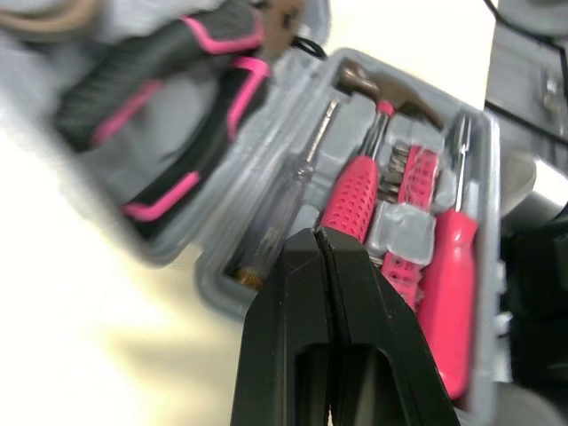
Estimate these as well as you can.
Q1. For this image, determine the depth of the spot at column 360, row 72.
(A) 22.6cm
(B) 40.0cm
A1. A

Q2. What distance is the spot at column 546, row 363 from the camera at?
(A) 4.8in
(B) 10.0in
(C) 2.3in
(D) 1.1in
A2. B

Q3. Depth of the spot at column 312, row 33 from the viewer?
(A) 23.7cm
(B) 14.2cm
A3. A

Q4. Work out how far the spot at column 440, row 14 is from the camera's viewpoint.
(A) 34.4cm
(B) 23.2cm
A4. A

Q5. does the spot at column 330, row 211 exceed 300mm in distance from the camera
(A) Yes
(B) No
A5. B

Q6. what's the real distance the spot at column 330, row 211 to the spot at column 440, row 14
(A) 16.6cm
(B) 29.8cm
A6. B

